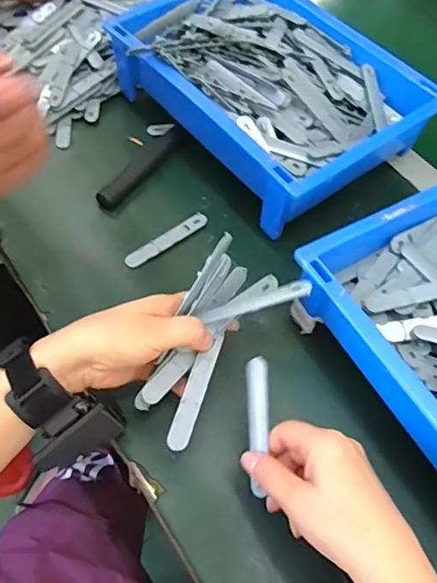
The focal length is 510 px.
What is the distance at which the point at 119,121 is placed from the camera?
0.604m

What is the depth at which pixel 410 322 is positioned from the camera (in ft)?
1.347

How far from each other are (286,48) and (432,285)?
0.299m

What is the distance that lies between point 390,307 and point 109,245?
0.268 meters

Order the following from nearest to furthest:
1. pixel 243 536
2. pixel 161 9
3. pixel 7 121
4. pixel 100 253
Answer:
pixel 7 121 < pixel 243 536 < pixel 100 253 < pixel 161 9

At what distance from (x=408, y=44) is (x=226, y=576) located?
191.5cm

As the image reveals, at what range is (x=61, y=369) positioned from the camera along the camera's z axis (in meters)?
0.346

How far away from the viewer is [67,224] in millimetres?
521

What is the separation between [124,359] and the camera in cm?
36.0

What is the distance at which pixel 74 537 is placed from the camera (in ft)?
1.805

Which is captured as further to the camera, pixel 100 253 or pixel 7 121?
pixel 100 253

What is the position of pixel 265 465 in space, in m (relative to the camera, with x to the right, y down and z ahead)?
(0.030, 0.116, 0.342)

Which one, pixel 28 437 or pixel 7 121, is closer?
pixel 7 121

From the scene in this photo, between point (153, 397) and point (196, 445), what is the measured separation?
6.2cm

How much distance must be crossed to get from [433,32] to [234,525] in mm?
1846

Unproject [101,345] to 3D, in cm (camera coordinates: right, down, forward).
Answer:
(-8.2, 3.8, 35.3)

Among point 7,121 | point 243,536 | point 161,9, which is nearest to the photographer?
point 7,121

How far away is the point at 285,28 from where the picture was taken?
0.575 metres

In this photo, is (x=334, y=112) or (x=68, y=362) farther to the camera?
(x=334, y=112)

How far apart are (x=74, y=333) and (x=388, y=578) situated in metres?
0.244

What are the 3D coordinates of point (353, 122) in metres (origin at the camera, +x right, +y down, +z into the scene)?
(0.140, -0.177, 0.554)

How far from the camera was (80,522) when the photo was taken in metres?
0.561

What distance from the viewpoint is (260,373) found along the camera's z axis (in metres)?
0.375
